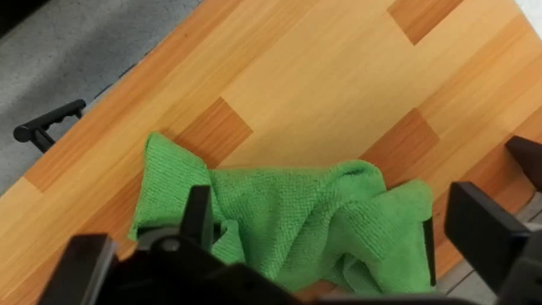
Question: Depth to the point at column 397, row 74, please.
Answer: 10.4 in

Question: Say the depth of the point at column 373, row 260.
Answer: 9.3 in

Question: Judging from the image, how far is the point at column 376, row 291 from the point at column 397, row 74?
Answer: 5.1 in

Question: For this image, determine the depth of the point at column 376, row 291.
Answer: 9.8 in

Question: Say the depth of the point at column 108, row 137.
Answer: 10.1 in

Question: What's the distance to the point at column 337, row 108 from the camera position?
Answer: 10.5 in

